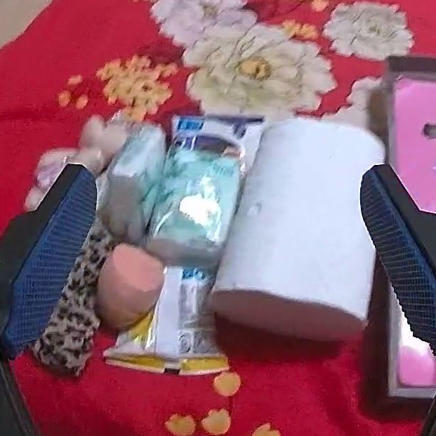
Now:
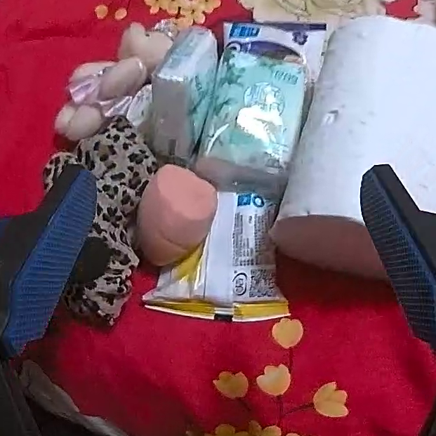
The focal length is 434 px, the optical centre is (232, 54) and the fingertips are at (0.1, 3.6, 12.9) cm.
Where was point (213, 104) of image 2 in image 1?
[160, 194]
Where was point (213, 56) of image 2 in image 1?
[160, 150]
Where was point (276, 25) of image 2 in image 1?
[219, 118]
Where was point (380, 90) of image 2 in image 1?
[300, 185]
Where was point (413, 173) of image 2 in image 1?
[328, 256]
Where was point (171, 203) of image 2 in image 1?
[125, 276]
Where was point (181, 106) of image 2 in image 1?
[132, 197]
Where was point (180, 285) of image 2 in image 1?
[135, 343]
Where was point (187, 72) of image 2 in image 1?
[136, 168]
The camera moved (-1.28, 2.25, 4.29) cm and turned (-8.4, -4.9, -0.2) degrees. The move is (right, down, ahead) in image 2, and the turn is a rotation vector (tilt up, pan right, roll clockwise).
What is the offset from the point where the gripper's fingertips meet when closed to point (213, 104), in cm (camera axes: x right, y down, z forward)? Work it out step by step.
Match in image 1: (160, 194)
Lens distortion: too large to triangulate
Depth ≈ 23.9 cm
Right of the camera = (x − centre x) × depth / focal length = (213 − 232) × 23.9 / 434 = -1.0 cm
Down from the camera = (y − centre y) × depth / focal length = (104 − 54) × 23.9 / 434 = 2.8 cm
Offset = (right, down, depth) − fingertips = (-1.0, 2.8, 23.9) − (0.1, 3.6, 12.9) = (-1.1, -0.8, 11.0) cm
Between the fingers? no
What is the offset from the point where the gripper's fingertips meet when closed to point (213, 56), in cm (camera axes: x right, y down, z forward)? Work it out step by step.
Match in image 1: (160, 150)
Lens distortion: too large to triangulate
Depth ≈ 26.8 cm
Right of the camera = (x − centre x) × depth / focal length = (213 − 232) × 26.8 / 434 = -1.2 cm
Down from the camera = (y − centre y) × depth / focal length = (56 − 54) × 26.8 / 434 = 0.1 cm
Offset = (right, down, depth) − fingertips = (-1.2, 0.1, 26.8) − (0.1, 3.6, 12.9) = (-1.3, -3.5, 13.9) cm
Between the fingers? no
